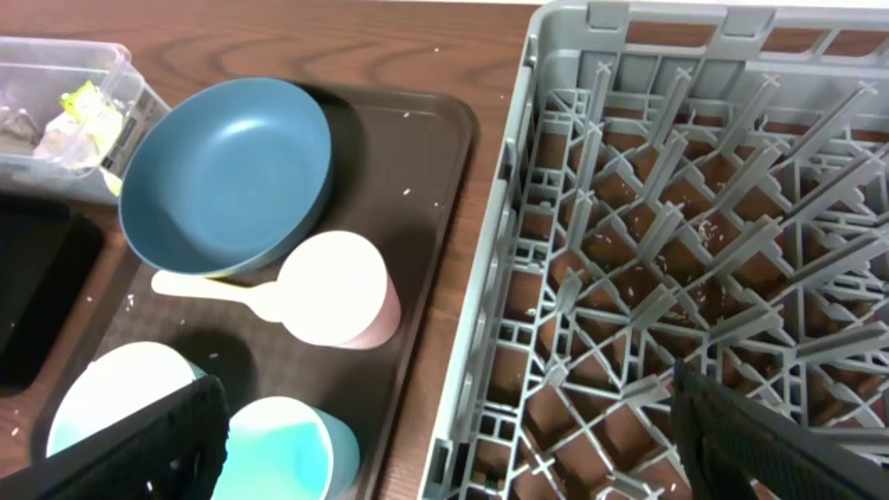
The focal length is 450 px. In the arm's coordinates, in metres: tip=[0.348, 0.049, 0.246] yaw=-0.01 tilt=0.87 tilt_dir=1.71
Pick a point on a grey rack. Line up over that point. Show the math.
Grey rack: at (684, 242)
Where the gripper would land: (499, 441)
Offset right in the image ≈ 0.148 m
Offset up in the image ≈ 0.141 m
Image right, in the arm's axes = (cos(yaw), sin(yaw)) = (cos(-0.01), sin(-0.01)) = (1.000, -0.010)
Image up, in the arm's axes = (-sin(yaw), cos(yaw)) = (0.010, 1.000)
Move = offset right × image right + offset up × image up = 0.148 × (1.000, -0.010) + 0.141 × (0.010, 1.000) = (0.149, 0.140) m
Target = tip + move = (0.348, 0.049) + (0.149, 0.140) = (0.497, 0.189) m
Length of the move = √(0.149² + 0.140²) = 0.204 m
Lined up before moving (within 0.02 m)? 0.204 ≥ 0.02, so no
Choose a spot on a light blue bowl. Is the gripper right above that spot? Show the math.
Light blue bowl: at (227, 179)
Where the gripper would land: (499, 441)
Offset right in the image ≈ -0.258 m
Offset up in the image ≈ 0.238 m
Image right, in the arm's axes = (cos(yaw), sin(yaw)) = (cos(-0.01), sin(-0.01)) = (1.000, -0.010)
Image up, in the arm's axes = (-sin(yaw), cos(yaw)) = (0.010, 1.000)
Move = offset right × image right + offset up × image up = -0.258 × (1.000, -0.010) + 0.238 × (0.010, 1.000) = (-0.256, 0.241) m
Target = tip + move = (0.348, 0.049) + (-0.256, 0.241) = (0.092, 0.290) m
Length of the move = √((-0.256)² + 0.241²) = 0.352 m
Lined up (within 0.02 m)? 0.352 ≥ 0.02, so no
